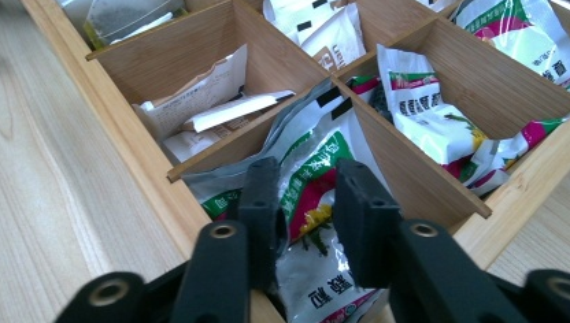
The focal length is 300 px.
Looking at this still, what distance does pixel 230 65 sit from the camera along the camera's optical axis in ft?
0.50

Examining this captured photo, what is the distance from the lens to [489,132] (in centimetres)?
14.7

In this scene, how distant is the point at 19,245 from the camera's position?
154mm

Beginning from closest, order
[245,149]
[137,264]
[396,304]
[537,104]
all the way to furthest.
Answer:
[396,304], [245,149], [537,104], [137,264]

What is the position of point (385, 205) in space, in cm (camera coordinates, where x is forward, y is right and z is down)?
(6.7, 2.3, 1.0)

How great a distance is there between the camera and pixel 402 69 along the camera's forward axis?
0.428 ft

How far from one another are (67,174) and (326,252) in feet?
0.54

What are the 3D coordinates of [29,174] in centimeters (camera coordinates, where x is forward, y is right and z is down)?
(17.4, -15.2, 0.8)

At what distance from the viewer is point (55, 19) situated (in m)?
0.13

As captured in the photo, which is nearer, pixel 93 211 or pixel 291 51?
pixel 291 51

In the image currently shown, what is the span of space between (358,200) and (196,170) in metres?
0.05

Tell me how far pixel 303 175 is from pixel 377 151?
0.03m

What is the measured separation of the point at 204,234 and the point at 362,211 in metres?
0.04

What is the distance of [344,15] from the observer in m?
0.17

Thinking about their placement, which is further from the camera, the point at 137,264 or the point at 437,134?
the point at 137,264

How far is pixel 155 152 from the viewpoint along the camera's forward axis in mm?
98

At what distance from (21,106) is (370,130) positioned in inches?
9.07

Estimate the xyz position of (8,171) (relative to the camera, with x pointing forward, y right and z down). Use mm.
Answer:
(175, -165, 6)

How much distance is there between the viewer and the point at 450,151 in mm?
117

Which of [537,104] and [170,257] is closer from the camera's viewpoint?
[537,104]

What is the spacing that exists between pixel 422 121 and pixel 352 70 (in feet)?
0.12

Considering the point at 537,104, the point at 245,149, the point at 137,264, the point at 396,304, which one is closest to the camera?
the point at 396,304

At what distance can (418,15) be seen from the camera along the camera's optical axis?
14.7 cm
